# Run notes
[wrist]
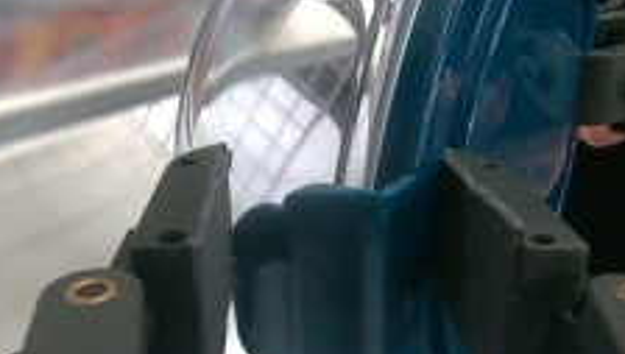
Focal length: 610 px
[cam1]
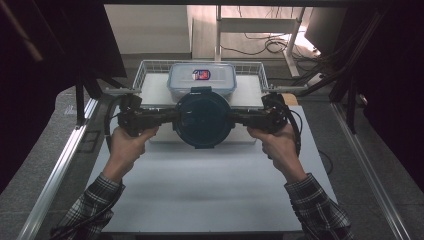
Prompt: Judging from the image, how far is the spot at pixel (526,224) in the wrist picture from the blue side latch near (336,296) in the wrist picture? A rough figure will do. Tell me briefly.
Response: Around 37mm.

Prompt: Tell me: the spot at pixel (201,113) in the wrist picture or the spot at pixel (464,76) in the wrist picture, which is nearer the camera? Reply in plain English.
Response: Should be the spot at pixel (464,76) in the wrist picture.

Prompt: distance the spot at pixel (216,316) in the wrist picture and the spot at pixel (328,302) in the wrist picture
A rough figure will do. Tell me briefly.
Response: About 25mm, straight-line.

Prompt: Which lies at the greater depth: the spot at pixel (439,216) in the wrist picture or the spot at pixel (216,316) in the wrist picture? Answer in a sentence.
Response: That would be the spot at pixel (439,216) in the wrist picture.

